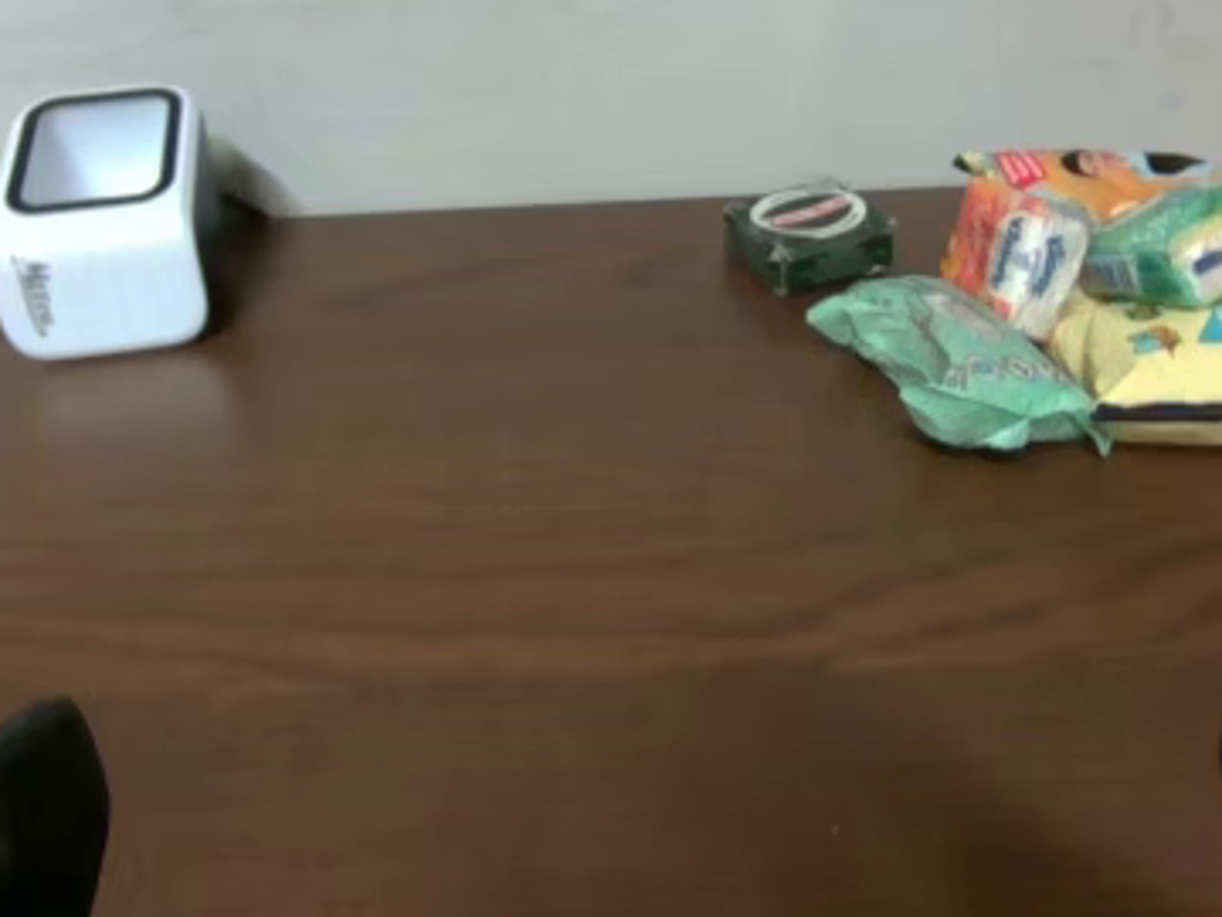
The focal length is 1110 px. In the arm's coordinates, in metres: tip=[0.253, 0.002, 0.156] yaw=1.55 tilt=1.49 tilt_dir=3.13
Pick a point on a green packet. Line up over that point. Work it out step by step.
Green packet: pixel (992, 395)
Where the gripper would land: below the image
Gap right in the image ≈ 0.122 m
Gap up in the image ≈ 0.272 m
Image right, in the arm's axes = (cos(yaw), sin(yaw)) = (cos(1.55), sin(1.55)) = (0.021, 1.000)
Image up, in the arm's axes = (-sin(yaw), cos(yaw)) = (-1.000, 0.021)
Move = gap right × image right + gap up × image up = 0.122 × (0.021, 1.000) + 0.272 × (-1.000, 0.021) = (-0.269, 0.128) m
Goal = tip + move = (0.253, 0.002) + (-0.269, 0.128) = (-0.016, 0.130) m
Length of the move = √((-0.269)² + 0.128²) = 0.298 m
Lined up before the move (within 0.02 m)? 0.298 ≥ 0.02, so no
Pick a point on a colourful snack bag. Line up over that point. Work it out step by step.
Colourful snack bag: pixel (1016, 253)
Where the gripper would land: below the image
Gap right in the image ≈ 0.146 m
Gap up in the image ≈ 0.336 m
Image right, in the arm's axes = (cos(yaw), sin(yaw)) = (cos(1.55), sin(1.55)) = (0.021, 1.000)
Image up, in the arm's axes = (-sin(yaw), cos(yaw)) = (-1.000, 0.021)
Move = gap right × image right + gap up × image up = 0.146 × (0.021, 1.000) + 0.336 × (-1.000, 0.021) = (-0.333, 0.153) m
Goal = tip + move = (0.253, 0.002) + (-0.333, 0.153) = (-0.080, 0.155) m
Length of the move = √((-0.333)² + 0.153²) = 0.366 m
Lined up before the move (within 0.02 m)? 0.366 ≥ 0.02, so no
